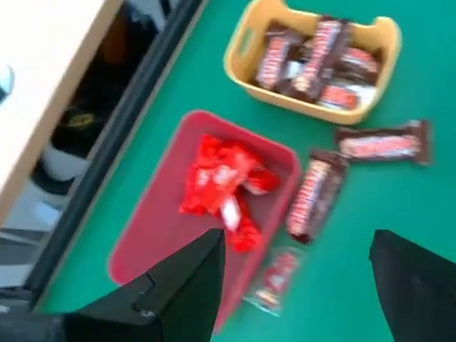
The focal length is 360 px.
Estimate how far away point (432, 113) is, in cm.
36.2
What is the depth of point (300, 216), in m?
0.352
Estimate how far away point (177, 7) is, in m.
0.445
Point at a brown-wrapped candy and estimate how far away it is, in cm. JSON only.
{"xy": [402, 142], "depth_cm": 34.5}
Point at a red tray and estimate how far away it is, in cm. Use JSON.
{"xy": [148, 243], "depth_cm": 38.5}
